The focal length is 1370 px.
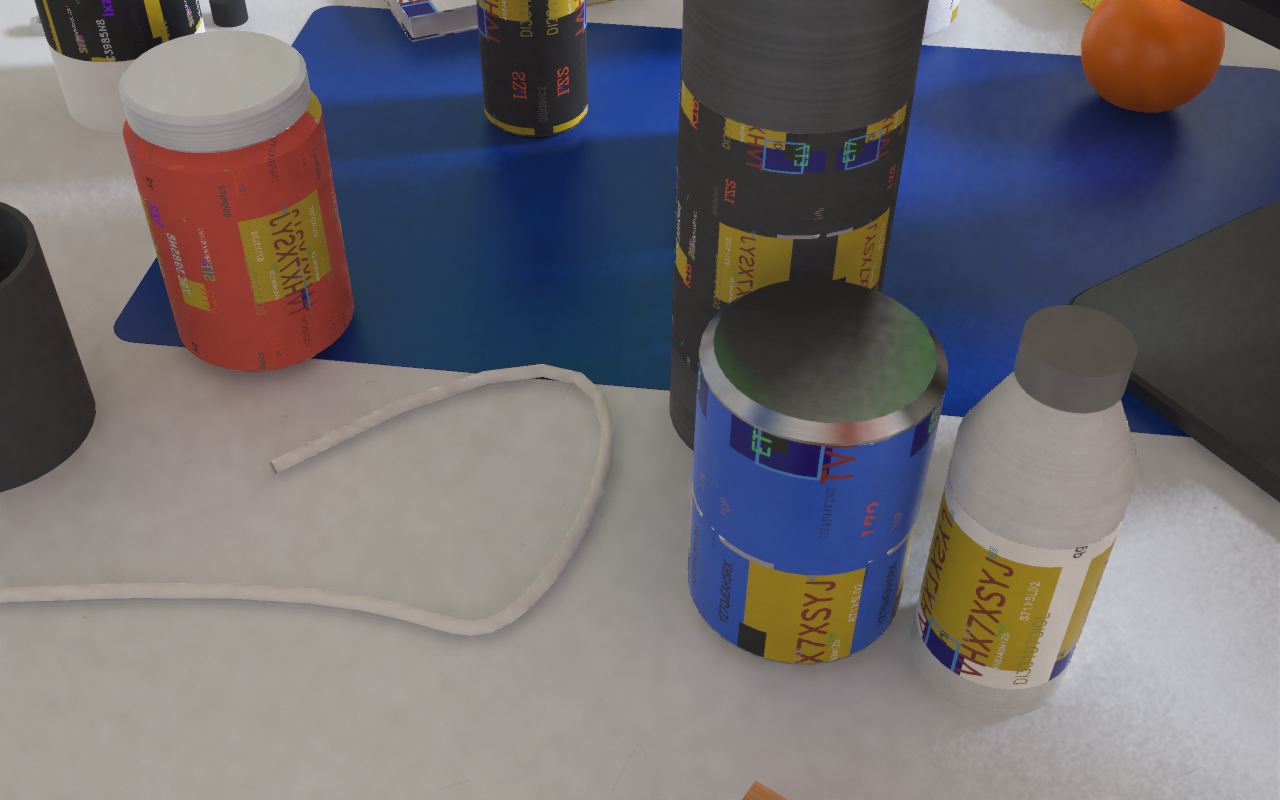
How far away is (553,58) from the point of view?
66.1 centimetres

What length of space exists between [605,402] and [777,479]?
0.157m

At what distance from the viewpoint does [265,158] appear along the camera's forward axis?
1.621 feet

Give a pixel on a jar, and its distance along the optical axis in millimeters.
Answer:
(238, 197), 498 millimeters

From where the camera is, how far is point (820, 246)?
1.468ft

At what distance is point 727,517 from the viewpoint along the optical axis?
0.420 m

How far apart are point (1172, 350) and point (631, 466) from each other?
229 millimetres

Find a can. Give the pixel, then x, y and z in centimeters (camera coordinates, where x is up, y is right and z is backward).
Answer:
(810,466), at (-1.9, 4.8, -38.9)

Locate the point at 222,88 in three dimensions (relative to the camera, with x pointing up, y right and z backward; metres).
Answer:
(0.112, -0.150, -0.493)

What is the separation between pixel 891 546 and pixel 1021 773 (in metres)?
0.082

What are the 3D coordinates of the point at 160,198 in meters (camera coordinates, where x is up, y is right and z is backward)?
(0.074, -0.176, -0.502)

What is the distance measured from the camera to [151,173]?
496mm

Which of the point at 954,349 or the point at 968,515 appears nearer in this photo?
the point at 968,515

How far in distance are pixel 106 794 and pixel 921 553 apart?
0.282 metres

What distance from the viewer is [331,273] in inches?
21.58

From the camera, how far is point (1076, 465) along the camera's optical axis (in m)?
0.373

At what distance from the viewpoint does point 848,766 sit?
428 millimetres

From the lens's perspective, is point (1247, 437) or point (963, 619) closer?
point (963, 619)

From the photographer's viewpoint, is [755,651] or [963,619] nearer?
[963,619]
